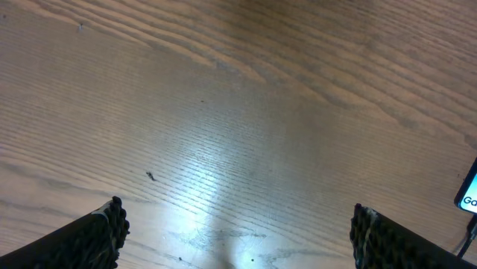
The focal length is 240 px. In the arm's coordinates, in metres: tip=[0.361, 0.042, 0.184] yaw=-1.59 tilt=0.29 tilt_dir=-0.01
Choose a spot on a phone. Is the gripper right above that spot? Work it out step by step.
Phone: at (466, 198)
Spot straight below the gripper: (240, 136)
Offset right in the image ≈ 0.272 m
Offset up in the image ≈ -0.073 m
Image right, in the arm's axes = (cos(yaw), sin(yaw)) = (cos(-1.59), sin(-1.59)) = (-0.019, -1.000)
Image up, in the arm's axes = (-sin(yaw), cos(yaw)) = (1.000, -0.019)
Move = offset right * image right + offset up * image up = 0.272 * (-0.019, -1.000) + (-0.073) * (1.000, -0.019) = (-0.078, -0.271) m
Goal = tip + move = (0.361, 0.042) + (-0.078, -0.271) = (0.283, -0.229) m
Length of the move = sqrt((-0.078)^2 + (-0.271)^2) = 0.282 m
Lined up (within 0.02 m)? 0.282 >= 0.02, so no
